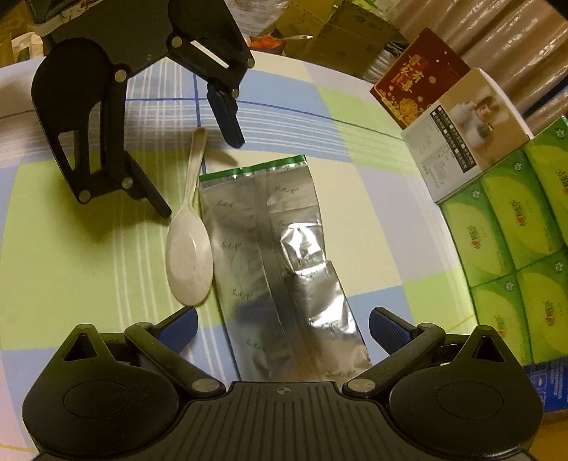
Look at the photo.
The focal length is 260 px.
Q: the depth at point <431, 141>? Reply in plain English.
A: About 0.320 metres.
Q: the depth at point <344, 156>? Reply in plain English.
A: About 0.278 metres.
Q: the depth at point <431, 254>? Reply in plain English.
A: About 0.280 metres.
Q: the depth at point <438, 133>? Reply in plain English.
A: About 0.306 metres.
